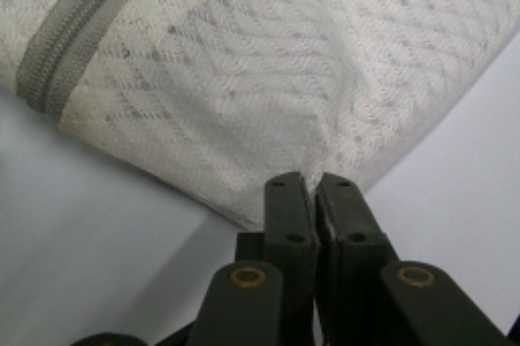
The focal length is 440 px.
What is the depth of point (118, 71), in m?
0.10
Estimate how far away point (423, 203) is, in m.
0.12
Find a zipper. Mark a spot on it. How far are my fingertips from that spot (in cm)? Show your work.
Where the fingertips would meet: at (314, 239), depth ≈ 11.4 cm
Zipper: at (65, 49), depth ≈ 9.7 cm
Forward = object depth - fingertip depth = 9.7 - 11.4 = -1.7 cm
Right of the fingertips ≈ -5.7 cm
Down from the fingertips ≈ -4.3 cm
Distance = √(forward² + right² + down²) = √((-1.7)² + (-5.7)² + (-4.3)²) = 7.3 cm
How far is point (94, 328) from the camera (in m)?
0.10
